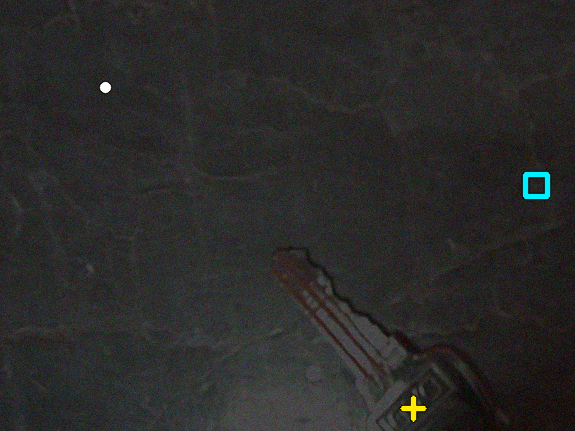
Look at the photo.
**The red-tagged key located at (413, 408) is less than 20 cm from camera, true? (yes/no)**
yes

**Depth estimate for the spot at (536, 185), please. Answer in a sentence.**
I'd estimate 9.1 cm.

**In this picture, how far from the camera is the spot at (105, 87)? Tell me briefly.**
Approximately 12.5 cm.

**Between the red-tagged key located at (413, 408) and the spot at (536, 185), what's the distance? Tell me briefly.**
Roughly 4.7 cm.

